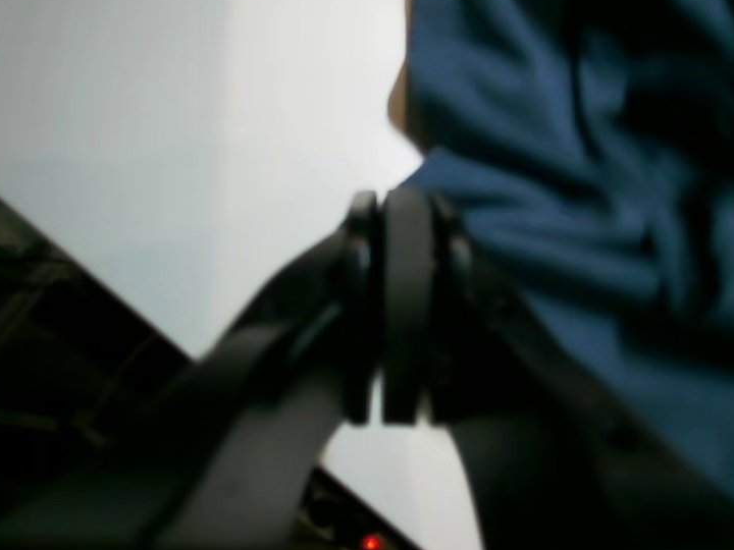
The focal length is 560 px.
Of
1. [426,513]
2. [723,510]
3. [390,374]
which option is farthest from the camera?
[426,513]

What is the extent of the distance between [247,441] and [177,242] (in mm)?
105

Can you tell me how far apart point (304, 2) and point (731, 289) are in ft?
0.51

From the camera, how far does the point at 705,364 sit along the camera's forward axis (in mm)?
162

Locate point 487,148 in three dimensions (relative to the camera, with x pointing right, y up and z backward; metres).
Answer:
(0.037, 0.039, -0.166)

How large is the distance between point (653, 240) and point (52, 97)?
18.3 cm

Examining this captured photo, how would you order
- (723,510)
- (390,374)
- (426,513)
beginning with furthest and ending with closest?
(426,513) > (390,374) > (723,510)

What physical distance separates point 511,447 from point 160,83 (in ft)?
0.48

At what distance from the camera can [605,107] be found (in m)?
0.17

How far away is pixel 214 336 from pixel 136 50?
0.09 m

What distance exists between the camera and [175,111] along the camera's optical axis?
0.17 m

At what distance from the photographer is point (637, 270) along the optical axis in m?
0.16

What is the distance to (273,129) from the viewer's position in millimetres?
166

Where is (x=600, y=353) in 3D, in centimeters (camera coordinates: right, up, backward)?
(6.9, -2.3, -16.2)

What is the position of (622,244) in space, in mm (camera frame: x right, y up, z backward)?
(77, 9, -163)

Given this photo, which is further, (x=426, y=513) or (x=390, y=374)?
(x=426, y=513)

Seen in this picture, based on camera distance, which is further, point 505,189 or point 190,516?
point 505,189

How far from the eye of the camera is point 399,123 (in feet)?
0.55

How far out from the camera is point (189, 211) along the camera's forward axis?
6.36 inches

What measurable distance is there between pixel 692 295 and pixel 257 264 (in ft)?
0.42

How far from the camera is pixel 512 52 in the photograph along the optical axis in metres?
0.17

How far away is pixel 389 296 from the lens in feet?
0.31

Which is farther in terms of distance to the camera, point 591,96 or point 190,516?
point 591,96
